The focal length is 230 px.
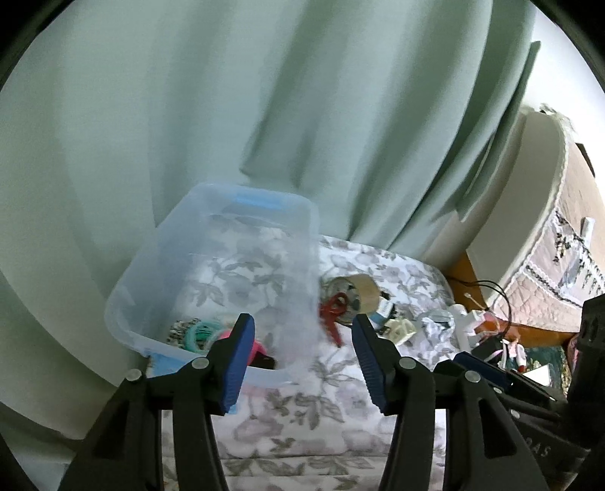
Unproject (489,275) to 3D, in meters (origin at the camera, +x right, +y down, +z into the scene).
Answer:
(0.438, 0.036, 0.409)

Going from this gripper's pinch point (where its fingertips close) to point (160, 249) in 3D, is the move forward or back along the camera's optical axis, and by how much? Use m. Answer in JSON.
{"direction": "forward", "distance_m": 0.128}

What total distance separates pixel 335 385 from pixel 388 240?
37.5 cm

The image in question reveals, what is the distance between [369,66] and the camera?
0.275m

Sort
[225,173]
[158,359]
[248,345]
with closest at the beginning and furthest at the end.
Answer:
1. [248,345]
2. [158,359]
3. [225,173]

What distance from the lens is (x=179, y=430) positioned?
0.149 ft

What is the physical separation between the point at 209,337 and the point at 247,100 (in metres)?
0.389

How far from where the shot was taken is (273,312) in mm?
396

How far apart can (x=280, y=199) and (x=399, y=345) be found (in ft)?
1.122

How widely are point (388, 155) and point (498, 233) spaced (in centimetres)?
32.3

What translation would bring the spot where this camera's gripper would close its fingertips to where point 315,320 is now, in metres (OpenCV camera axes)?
(0.014, 0.023, 0.085)

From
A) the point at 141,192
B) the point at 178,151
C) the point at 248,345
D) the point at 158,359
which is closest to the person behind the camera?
the point at 248,345

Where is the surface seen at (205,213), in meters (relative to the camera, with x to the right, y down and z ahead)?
(-0.165, -0.080, 0.375)

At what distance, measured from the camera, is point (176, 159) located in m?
0.353

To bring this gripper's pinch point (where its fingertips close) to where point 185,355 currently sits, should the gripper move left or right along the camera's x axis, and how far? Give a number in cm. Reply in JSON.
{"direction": "left", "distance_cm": 9.3}

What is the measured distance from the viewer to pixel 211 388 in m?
0.069

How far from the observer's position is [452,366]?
0.111m

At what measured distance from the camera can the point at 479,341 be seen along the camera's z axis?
36.3cm

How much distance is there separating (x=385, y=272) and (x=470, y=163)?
32.5cm

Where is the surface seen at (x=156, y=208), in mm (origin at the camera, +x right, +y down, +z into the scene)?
(-294, -103, 398)

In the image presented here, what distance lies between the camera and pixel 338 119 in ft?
1.157

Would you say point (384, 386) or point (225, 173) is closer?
point (384, 386)

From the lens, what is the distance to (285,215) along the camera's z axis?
39.3cm

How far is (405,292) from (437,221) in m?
0.195

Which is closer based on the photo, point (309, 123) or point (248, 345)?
point (248, 345)

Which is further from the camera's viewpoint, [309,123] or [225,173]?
[225,173]

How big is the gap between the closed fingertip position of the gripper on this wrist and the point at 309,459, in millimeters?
239
